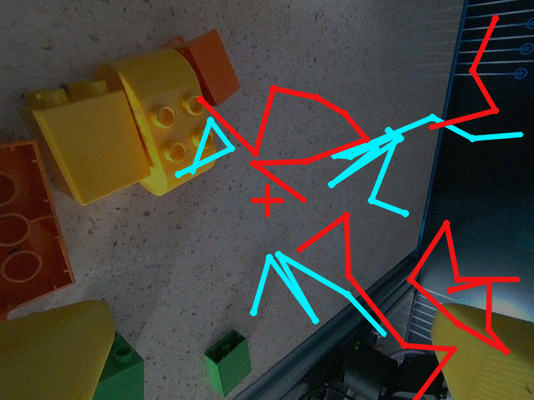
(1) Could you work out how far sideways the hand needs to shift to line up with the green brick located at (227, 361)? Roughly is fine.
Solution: Left: 33 mm
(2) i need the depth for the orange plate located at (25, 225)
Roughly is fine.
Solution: 123 mm
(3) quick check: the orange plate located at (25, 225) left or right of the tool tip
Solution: Left
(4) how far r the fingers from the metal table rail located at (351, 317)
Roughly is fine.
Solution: 394 mm
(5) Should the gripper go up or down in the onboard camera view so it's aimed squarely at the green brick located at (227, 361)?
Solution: Down
